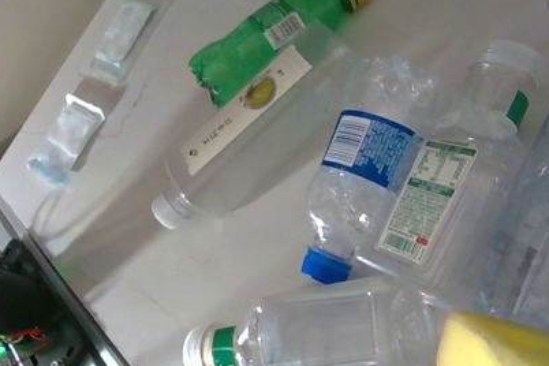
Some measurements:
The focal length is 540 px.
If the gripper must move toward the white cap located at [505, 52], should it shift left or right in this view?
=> right
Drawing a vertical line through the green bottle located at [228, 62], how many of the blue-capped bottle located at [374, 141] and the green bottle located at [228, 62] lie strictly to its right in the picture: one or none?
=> one
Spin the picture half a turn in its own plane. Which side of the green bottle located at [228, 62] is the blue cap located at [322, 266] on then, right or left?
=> left
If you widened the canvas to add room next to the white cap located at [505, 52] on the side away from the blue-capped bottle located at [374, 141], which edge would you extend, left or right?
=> right
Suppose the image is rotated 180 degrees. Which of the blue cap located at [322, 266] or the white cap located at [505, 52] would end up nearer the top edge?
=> the blue cap
